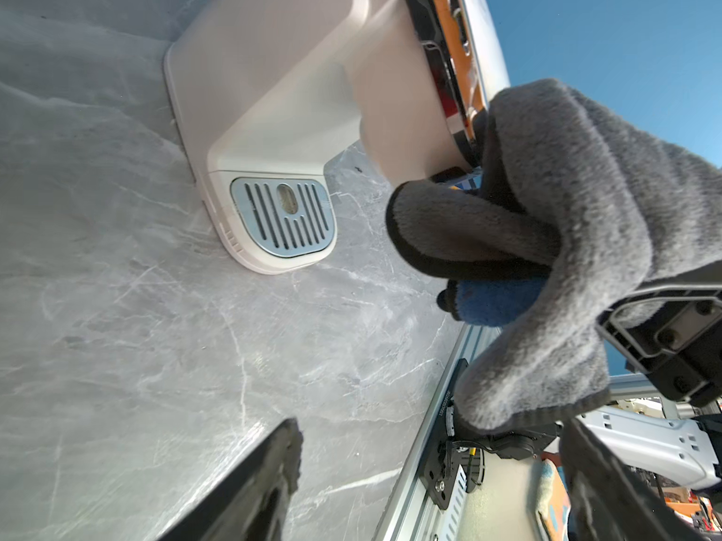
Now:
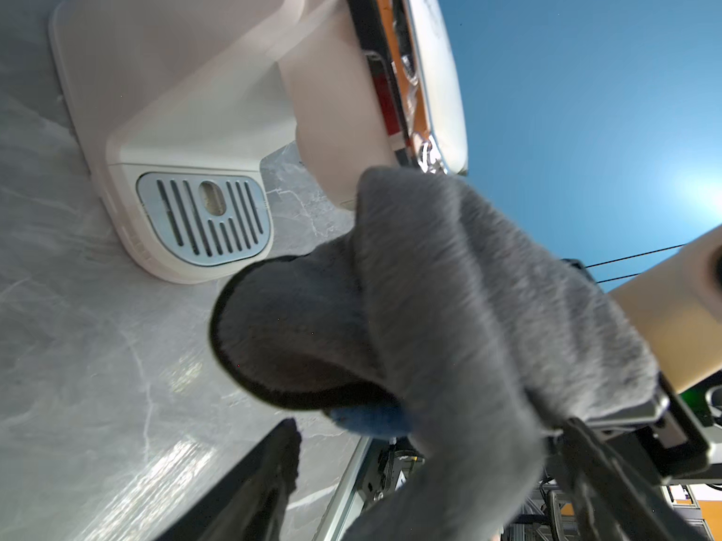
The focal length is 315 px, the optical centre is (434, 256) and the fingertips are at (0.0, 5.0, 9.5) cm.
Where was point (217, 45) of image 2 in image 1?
[294, 57]
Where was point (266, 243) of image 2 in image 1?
[331, 239]
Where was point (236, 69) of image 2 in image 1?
[309, 77]
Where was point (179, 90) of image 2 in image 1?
[265, 100]
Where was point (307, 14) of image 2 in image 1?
[370, 18]
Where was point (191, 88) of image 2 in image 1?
[274, 97]
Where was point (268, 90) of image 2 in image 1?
[334, 93]
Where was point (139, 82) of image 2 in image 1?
[233, 99]
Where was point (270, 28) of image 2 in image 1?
[339, 36]
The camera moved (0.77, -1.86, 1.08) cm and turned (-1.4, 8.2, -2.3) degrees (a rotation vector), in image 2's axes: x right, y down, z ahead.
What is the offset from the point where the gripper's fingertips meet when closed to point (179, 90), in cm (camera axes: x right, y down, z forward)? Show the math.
In image 1: (265, 100)
Lens distortion: small
With the camera's turn undone = (265, 100) rotated by (1.4, -8.2, 2.3) degrees = (206, 67)
Shift in x = 206 - 179 = 27 px
Pixels from centre = 206 - 434 = -228 px
Depth = (focal length × move right - pixels from centre × move ahead) / shift = (315 × 0.77 - (-228) × 1.08) / 27 = (242.55 - (-246.24)) / 27 = 488.79 / 27 = 18.1 cm
Right of the camera ≈ -14.6 cm
Down from the camera ≈ -9.0 cm
Offset = (right, down, depth) - fingertips = (-14.6, -9.0, 18.1) - (0.0, 5.0, 9.5) = (-14.6, -14.0, 8.6) cm
Between the fingers? no
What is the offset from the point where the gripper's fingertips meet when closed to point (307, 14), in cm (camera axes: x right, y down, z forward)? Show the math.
In image 1: (370, 18)
Lens distortion: small
With the camera's turn undone = (370, 18) rotated by (1.4, -8.2, 2.3) degrees = (330, -7)
Shift in x = 330 - 307 = 23 px
Pixels from centre = 330 - 434 = -104 px
Depth = (focal length × move right - pixels from centre × move ahead) / shift = (315 × 0.77 - (-104) × 1.08) / 23 = (242.55 - (-112.32)) / 23 = 354.87 / 23 = 15.4 cm
Right of the camera ≈ -6.2 cm
Down from the camera ≈ -11.1 cm
Offset = (right, down, depth) - fingertips = (-6.2, -11.1, 15.4) - (0.0, 5.0, 9.5) = (-6.2, -16.1, 5.9) cm
Between the fingers? no
